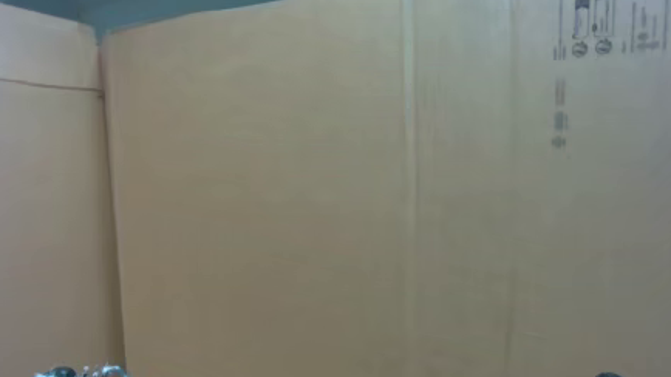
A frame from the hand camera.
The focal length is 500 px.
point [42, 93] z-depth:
98.4 cm
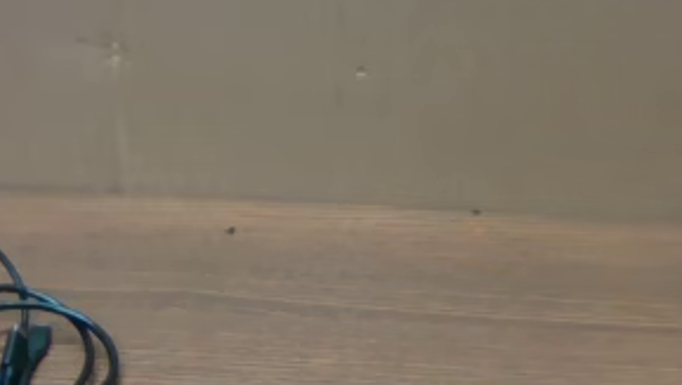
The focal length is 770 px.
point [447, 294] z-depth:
50.6 cm
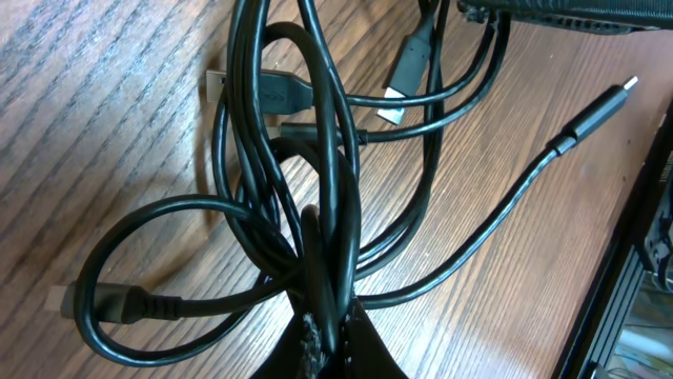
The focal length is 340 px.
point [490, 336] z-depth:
26.9 cm
